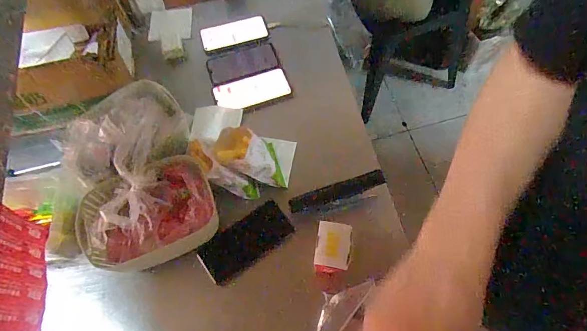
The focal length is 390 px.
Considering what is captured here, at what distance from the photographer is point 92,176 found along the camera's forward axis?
641 millimetres

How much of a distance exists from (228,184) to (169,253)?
0.474ft

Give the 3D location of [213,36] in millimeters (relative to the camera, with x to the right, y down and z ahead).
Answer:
(-173, -276, 830)

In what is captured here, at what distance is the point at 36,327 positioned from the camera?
332mm

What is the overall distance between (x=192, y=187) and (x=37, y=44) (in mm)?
483

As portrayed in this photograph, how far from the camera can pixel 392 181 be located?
2.138 ft

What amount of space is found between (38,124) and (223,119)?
347mm

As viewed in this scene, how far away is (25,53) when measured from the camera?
0.787 m

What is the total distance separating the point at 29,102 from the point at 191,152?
32.1cm

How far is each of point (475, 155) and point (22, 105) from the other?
74.5 cm

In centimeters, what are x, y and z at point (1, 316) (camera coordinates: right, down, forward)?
(-22.8, 11.8, 30.2)

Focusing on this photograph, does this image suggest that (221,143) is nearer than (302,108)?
Yes

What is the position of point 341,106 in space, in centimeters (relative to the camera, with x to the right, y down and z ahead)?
(10.1, -12.4, 81.6)

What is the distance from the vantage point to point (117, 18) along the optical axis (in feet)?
2.720

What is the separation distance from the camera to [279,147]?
0.721 m

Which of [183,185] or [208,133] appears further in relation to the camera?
[208,133]

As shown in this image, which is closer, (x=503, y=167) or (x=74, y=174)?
(x=503, y=167)

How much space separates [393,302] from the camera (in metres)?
0.371

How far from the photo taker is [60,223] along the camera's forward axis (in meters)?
0.617

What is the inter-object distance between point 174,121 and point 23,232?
419 mm

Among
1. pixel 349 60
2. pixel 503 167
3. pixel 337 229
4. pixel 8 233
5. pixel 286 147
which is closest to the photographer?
pixel 8 233

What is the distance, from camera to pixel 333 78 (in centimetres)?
79.7

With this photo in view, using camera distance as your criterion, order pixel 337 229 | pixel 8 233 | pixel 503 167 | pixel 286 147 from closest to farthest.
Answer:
pixel 8 233
pixel 503 167
pixel 337 229
pixel 286 147
